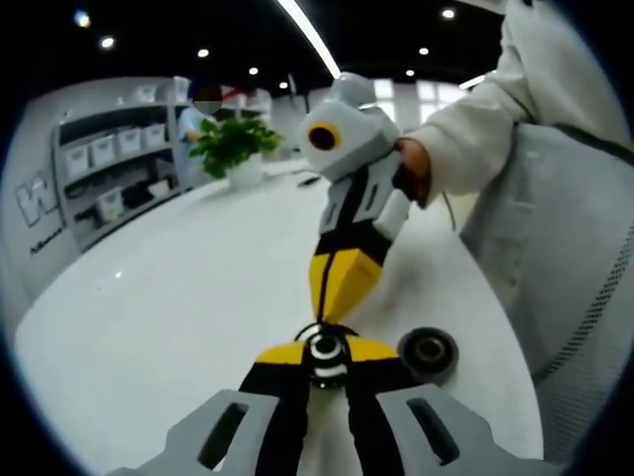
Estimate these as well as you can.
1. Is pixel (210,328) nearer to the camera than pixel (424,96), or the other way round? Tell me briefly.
The closer one is pixel (210,328).
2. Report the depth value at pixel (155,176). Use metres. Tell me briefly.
Pixel (155,176) sits about 1.994m away.
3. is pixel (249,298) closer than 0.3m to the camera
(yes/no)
yes
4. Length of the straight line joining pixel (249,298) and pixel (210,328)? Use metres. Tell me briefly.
Estimated: 0.050m.
